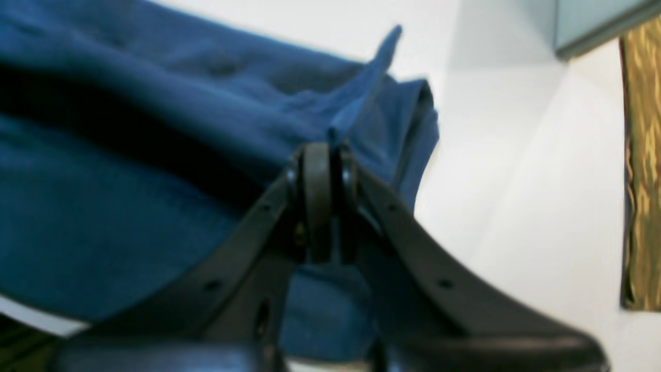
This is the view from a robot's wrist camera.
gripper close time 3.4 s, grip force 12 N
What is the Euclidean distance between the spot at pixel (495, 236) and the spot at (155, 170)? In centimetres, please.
roughly 28.2 cm

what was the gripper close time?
3.4 s

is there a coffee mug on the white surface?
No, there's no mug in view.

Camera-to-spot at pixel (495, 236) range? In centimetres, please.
roughly 26.1 cm

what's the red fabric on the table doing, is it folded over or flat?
The fabric is blue, not red, and it's bunched and folded over.

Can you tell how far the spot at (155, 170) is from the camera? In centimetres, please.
roughly 17.9 cm

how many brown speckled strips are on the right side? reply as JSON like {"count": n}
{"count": 1}

